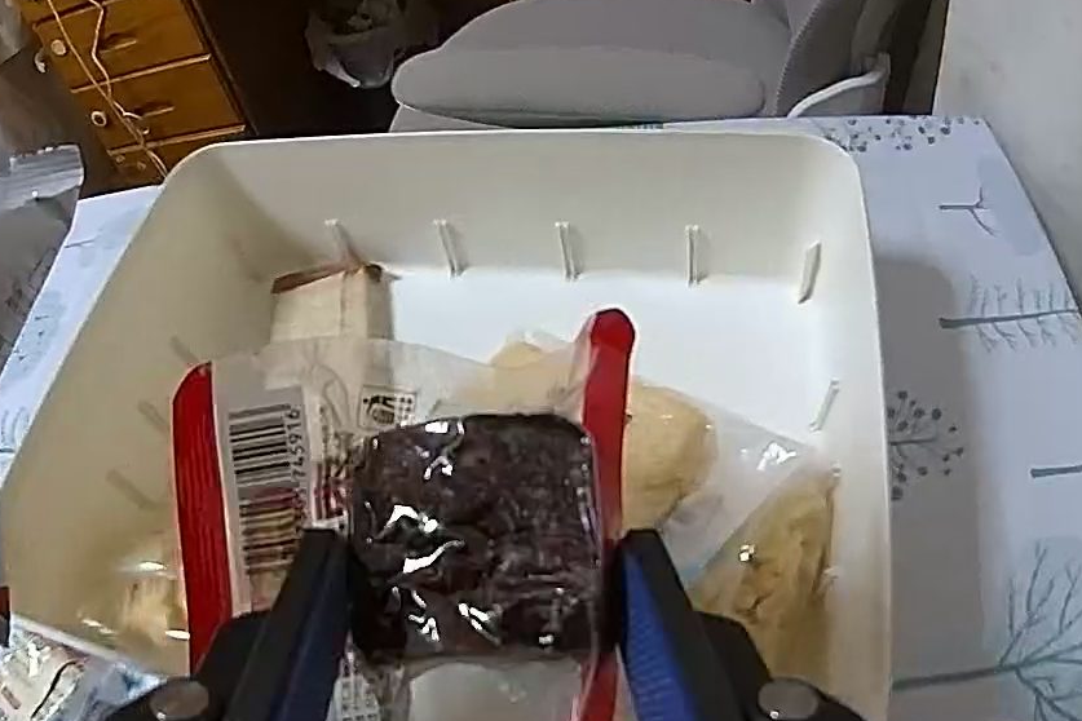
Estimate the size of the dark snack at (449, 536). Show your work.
True span ≈ 3.7 cm
Endpoints: (354, 540), (599, 531)
Span in pixels = sqrt((599 - 354)^2 + (540 - 531)^2) = 245 px
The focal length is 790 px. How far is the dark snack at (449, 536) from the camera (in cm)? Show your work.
Depth = focal length * true span / span in pixels = 790 * 3.7 / 245 = 11.9 cm
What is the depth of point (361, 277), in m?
0.393
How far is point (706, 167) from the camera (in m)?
0.305
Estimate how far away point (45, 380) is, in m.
0.423
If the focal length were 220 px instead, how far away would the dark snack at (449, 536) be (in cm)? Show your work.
Depth = focal length * true span / span in pixels = 220 * 3.7 / 245 = 3.3 cm
